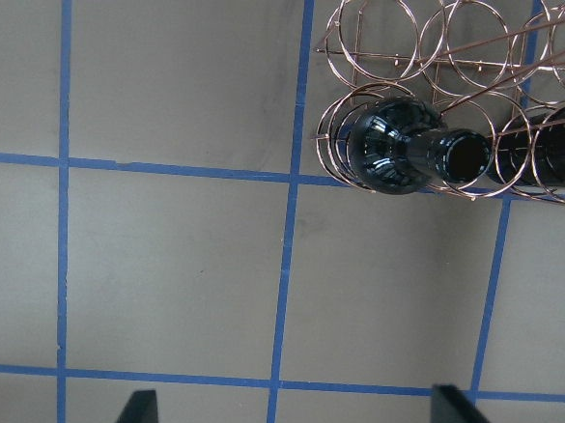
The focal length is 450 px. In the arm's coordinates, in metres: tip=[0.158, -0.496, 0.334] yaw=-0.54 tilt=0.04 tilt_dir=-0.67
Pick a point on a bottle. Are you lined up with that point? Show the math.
Bottle: pixel (403, 147)
Going straight down, the gripper lands at: (259, 252)
Gap right in the image ≈ 0.089 m
Gap up in the image ≈ 0.097 m
Image right, in the arm's axes = (cos(yaw), sin(yaw)) = (cos(-0.54), sin(-0.54)) = (0.858, -0.514)
Image up, in the arm's axes = (-sin(yaw), cos(yaw)) = (0.514, 0.858)
Move = gap right × image right + gap up × image up = 0.089 × (0.858, -0.514) + 0.097 × (0.514, 0.858) = (0.126, 0.037) m
Goal = tip + move = (0.158, -0.496) + (0.126, 0.037) = (0.284, -0.459) m
Distance to move = √(0.126² + 0.037²) = 0.131 m
Lined up (within 0.02 m)? 0.131 ≥ 0.02, so no
